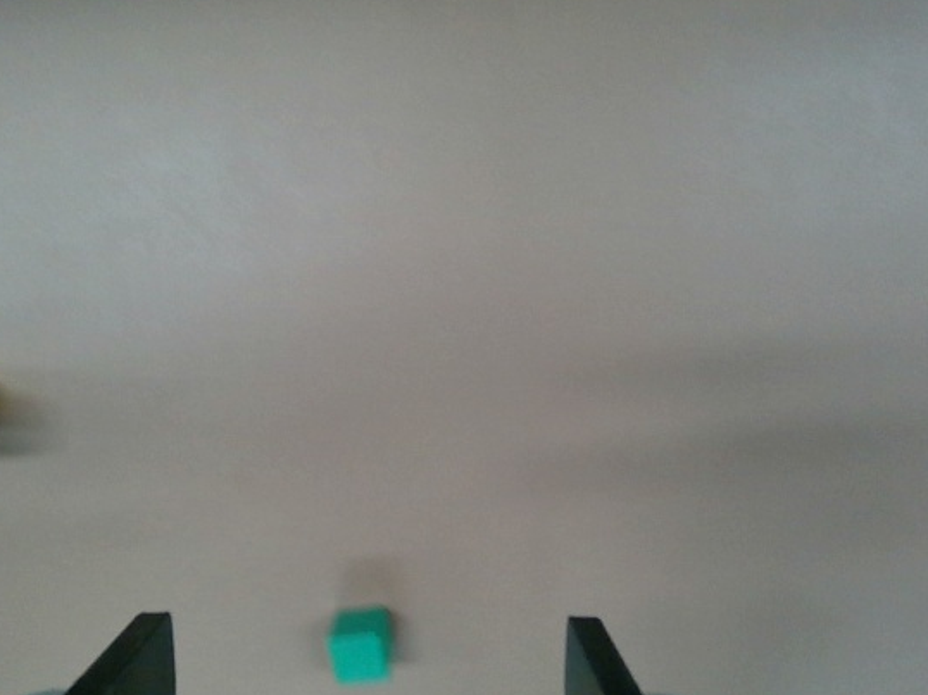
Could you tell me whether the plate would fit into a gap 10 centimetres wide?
Not in the image.

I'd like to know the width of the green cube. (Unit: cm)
6.4

